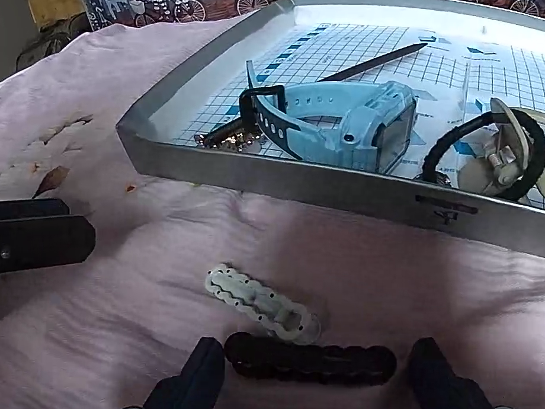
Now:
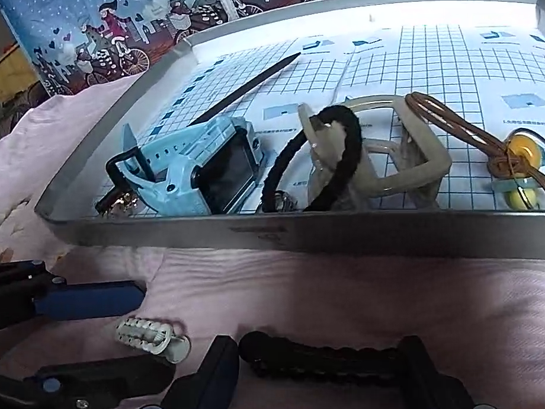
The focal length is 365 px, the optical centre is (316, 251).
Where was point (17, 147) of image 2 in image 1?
[71, 66]
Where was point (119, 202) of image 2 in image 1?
[230, 140]
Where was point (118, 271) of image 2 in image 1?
[227, 215]
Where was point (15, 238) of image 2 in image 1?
[69, 157]
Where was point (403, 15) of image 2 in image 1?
[512, 36]
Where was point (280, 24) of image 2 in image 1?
[390, 9]
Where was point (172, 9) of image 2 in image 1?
out of view
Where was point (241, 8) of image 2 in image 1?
out of view
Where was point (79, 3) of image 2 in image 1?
out of view
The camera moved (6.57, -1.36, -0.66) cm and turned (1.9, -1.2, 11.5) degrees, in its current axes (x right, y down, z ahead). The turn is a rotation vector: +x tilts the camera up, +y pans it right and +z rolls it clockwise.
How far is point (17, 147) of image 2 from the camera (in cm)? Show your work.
Match in image 1: (71, 66)
Lens distortion: too large to triangulate
Depth ≈ 34.8 cm
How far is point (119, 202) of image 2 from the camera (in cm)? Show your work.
Match in image 1: (230, 140)
Lens distortion: too large to triangulate
Depth ≈ 19.4 cm
